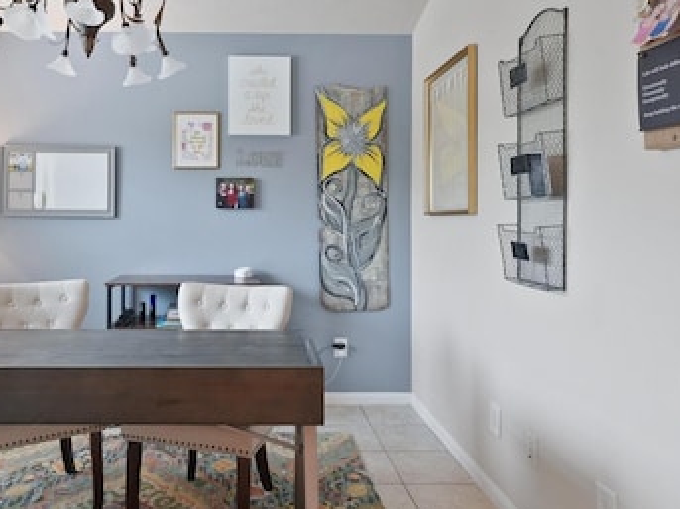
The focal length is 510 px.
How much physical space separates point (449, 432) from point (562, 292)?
1.36 m

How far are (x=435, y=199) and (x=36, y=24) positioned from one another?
7.10ft

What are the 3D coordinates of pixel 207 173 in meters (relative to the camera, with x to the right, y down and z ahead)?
(-0.91, -0.55, 3.26)

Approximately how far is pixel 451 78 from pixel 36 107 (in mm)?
2600

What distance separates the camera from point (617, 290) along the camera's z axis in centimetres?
159

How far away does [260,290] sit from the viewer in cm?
239

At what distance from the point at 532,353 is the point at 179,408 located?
51.4 inches

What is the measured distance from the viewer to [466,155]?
249 centimetres

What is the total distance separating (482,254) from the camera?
95.6 inches

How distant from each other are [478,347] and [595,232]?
1.00 meters

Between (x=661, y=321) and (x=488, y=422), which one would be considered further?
(x=488, y=422)

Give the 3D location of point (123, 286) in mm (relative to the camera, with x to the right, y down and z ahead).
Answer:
(-1289, 184, 2848)

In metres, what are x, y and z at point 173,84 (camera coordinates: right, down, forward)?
(-1.12, -1.14, 3.16)

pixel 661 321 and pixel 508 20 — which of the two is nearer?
pixel 661 321

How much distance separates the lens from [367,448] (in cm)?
284

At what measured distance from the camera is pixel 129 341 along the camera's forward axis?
1770 millimetres

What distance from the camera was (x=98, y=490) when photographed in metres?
1.95

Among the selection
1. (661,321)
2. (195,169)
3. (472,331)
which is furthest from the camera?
(195,169)

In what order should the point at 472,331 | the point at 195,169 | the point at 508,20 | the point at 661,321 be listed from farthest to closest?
1. the point at 195,169
2. the point at 472,331
3. the point at 508,20
4. the point at 661,321

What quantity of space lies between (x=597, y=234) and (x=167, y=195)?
8.23 feet

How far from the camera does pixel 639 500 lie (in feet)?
5.04

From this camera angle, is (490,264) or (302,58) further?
(302,58)

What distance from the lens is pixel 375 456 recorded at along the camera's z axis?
108 inches
